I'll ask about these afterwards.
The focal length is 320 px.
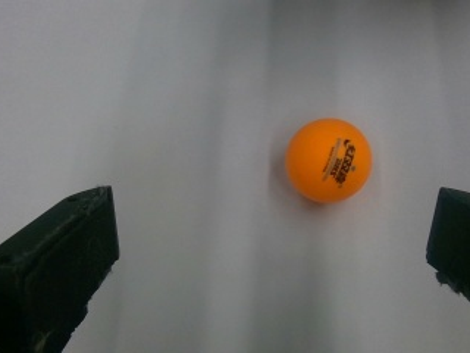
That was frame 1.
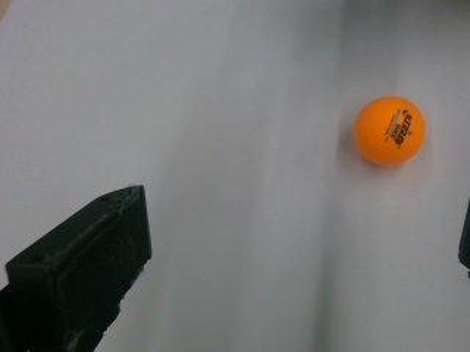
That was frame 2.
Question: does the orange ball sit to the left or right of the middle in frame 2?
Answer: right

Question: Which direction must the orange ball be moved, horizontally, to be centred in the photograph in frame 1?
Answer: left

